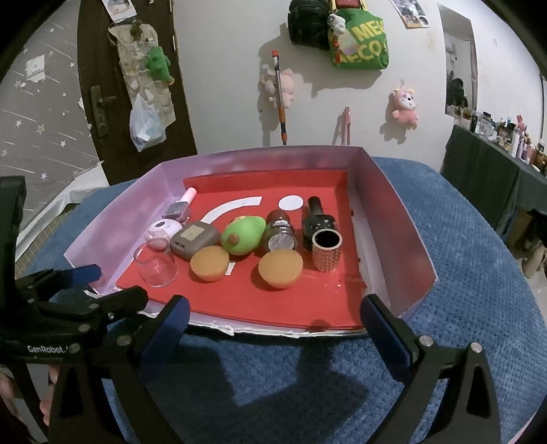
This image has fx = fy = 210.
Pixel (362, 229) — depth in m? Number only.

0.217

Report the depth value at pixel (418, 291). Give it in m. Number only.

0.101

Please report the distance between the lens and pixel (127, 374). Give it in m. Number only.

0.044

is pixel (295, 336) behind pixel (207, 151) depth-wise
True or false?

False

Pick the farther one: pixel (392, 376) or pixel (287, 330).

pixel (287, 330)

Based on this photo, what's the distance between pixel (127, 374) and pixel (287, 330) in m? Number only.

0.117

